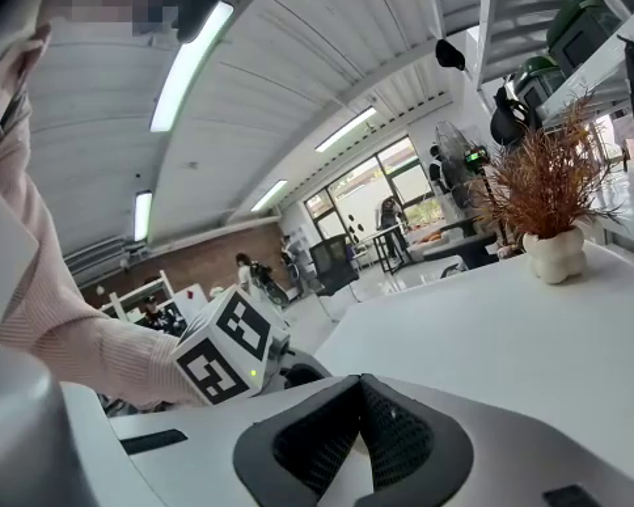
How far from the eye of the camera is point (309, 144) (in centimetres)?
371.1

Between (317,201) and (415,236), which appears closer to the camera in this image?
(415,236)

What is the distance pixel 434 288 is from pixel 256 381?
431 millimetres

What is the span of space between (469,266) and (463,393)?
1.665 ft

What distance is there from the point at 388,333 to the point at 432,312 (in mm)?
98

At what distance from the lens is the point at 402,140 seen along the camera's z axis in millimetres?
3896

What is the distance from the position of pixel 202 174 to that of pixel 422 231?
4.111m

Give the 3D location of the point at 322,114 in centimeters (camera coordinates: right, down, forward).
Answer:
(1.4, -216.3, 284.9)

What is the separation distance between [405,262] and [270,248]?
3.772 metres

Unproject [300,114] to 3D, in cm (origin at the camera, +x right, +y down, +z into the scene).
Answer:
(-31.8, -210.9, 280.7)

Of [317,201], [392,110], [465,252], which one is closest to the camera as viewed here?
[465,252]

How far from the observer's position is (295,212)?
18.061 feet

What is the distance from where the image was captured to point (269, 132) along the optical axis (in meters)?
2.955

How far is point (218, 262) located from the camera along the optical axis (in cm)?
479.9

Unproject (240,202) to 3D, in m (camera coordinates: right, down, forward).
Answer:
(-1.737, -1.159, 4.485)

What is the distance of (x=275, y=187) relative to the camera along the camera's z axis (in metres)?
4.068

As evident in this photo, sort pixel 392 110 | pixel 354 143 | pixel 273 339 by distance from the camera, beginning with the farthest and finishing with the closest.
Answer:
pixel 354 143, pixel 392 110, pixel 273 339

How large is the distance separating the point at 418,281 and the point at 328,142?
2628 mm

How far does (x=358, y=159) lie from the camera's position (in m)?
4.512

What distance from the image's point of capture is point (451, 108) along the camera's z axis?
301.3 cm

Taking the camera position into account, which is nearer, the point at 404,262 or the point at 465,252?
the point at 465,252

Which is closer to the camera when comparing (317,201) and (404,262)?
(404,262)

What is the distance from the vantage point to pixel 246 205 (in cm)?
466.2
